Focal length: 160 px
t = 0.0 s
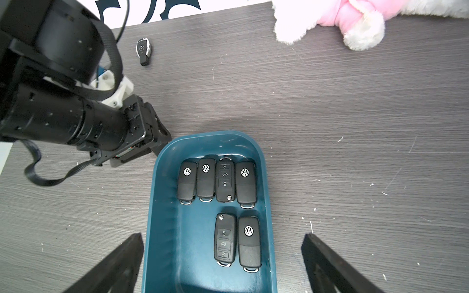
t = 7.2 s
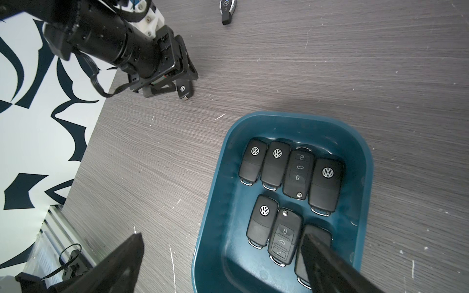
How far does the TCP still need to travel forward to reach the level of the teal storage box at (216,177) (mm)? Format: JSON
{"value_mm": 123}
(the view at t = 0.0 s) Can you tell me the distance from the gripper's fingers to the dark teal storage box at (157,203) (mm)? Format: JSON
{"value_mm": 186}
